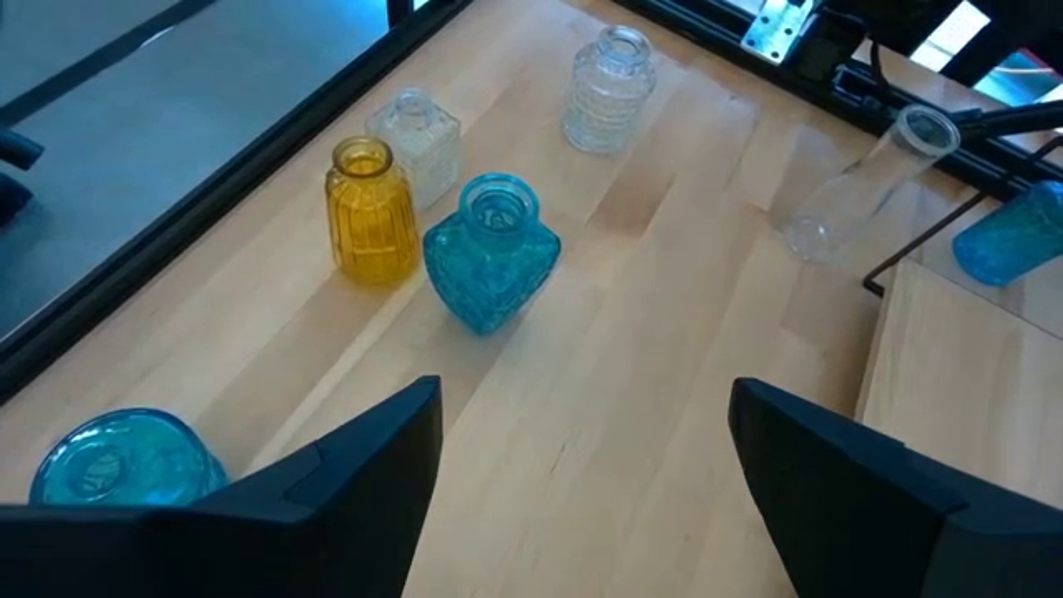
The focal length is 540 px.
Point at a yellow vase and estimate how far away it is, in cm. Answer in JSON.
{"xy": [367, 185], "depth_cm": 34.0}
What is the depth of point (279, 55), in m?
1.75
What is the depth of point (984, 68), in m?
1.27
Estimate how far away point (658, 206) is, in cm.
50.2
